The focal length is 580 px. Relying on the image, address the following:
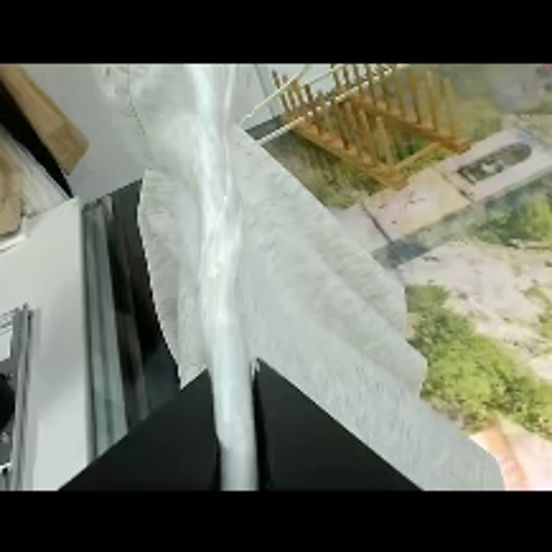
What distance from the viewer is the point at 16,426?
0.673m

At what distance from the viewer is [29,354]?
798 millimetres

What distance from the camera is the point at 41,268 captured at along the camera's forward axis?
3.251 ft

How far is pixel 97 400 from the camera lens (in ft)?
2.217

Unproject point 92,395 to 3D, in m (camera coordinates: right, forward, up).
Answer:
(-0.223, 0.691, -0.146)

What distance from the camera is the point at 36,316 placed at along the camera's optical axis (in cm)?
87.2

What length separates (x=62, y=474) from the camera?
0.600m

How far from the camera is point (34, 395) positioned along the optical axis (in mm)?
722

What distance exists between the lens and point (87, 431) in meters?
0.638

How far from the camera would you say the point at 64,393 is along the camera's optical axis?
70.6cm
